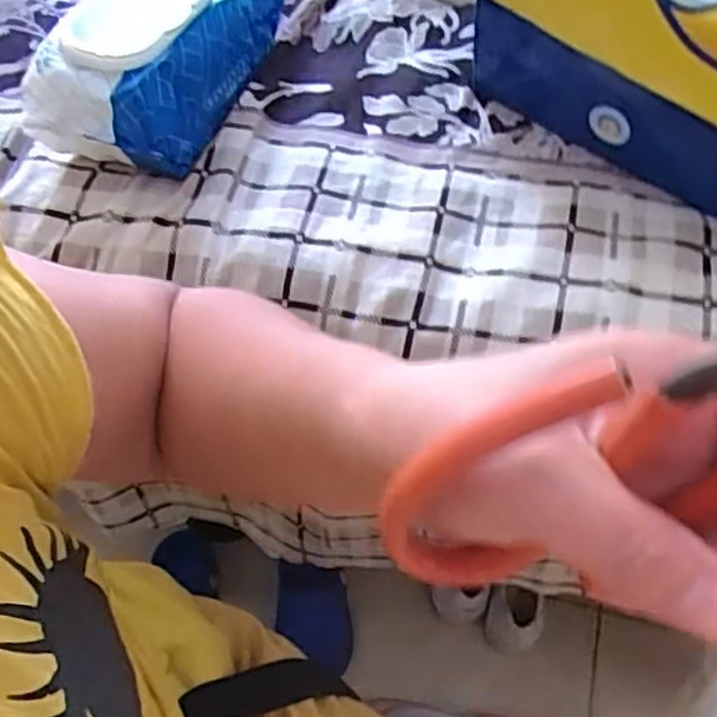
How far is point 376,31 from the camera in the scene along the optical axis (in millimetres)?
550

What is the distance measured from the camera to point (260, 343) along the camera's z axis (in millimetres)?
309

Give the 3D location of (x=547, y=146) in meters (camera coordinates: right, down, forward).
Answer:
(0.115, -0.129, 0.492)

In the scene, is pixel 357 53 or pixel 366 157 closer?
pixel 366 157

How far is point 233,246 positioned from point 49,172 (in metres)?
0.140

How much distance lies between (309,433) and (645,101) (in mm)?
291

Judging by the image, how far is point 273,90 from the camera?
1.689 feet

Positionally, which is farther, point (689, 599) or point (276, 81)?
point (276, 81)

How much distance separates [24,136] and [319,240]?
0.197m

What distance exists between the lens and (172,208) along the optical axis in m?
0.458

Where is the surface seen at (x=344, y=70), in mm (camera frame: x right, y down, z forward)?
(-10, -190, 531)

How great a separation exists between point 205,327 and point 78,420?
74 millimetres

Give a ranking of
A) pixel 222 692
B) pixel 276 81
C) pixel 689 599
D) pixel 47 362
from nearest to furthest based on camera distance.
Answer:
pixel 689 599 → pixel 47 362 → pixel 222 692 → pixel 276 81

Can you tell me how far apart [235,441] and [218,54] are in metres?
0.279

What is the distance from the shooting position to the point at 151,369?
349 millimetres

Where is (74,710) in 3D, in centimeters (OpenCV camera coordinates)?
(-9.5, 11.8, 25.0)

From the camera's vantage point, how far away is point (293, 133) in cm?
49.6

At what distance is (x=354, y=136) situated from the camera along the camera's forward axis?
1.630ft

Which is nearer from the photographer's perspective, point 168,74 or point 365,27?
point 168,74

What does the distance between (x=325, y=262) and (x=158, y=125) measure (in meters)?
0.124

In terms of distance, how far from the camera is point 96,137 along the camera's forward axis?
0.461 metres

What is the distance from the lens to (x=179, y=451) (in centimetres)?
34.9

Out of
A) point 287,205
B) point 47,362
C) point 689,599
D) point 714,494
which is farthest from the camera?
point 287,205
